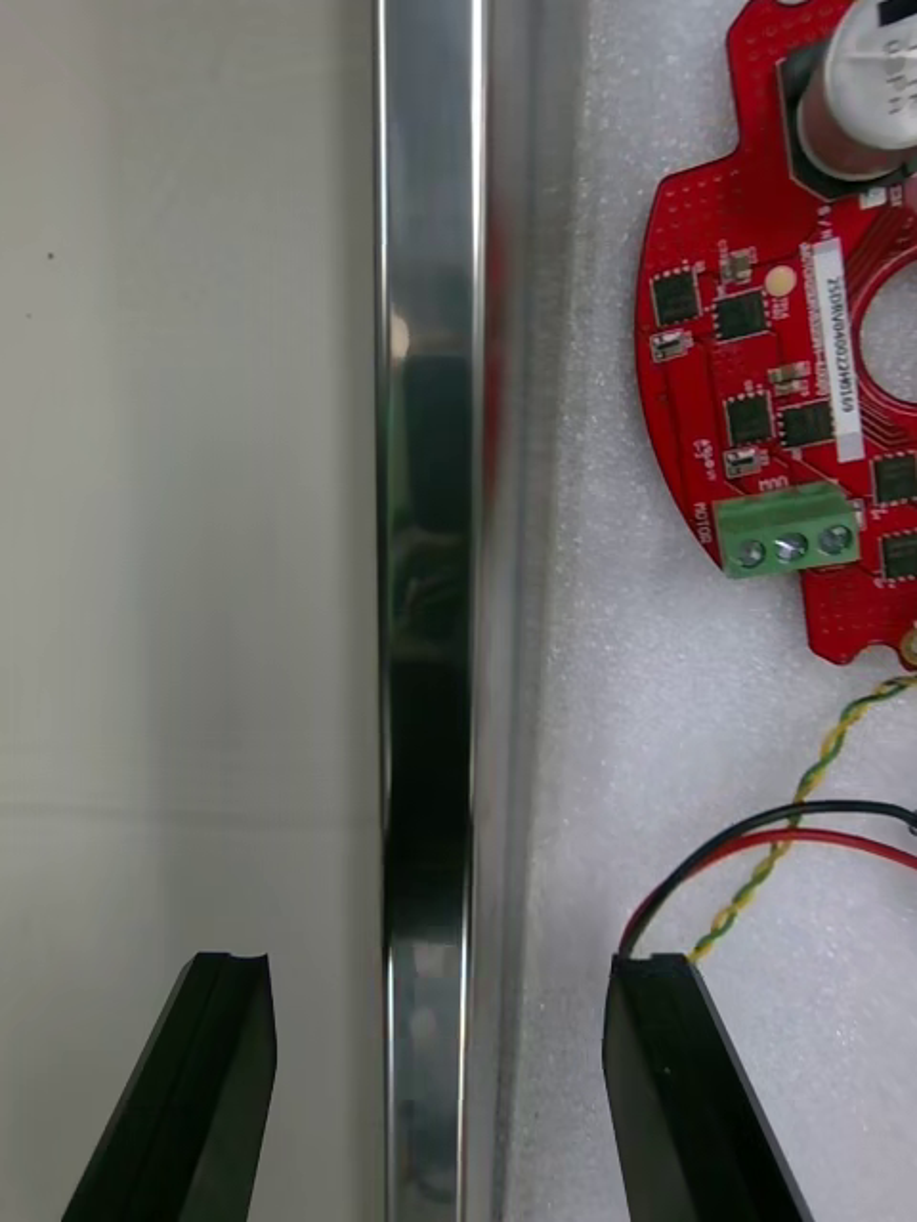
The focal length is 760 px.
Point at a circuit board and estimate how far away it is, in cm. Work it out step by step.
Location: (765, 382)
Edges: (635, 332), (860, 332)
Span in the image = 860 - 635 = 225 px
True span ~ 2.8 cm
Depth = focal length * true span / span in the image = 760 * 2.8 / 225 = 9.5 cm
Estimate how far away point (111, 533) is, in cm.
11.9
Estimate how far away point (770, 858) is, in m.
0.121
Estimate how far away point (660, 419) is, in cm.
10.4
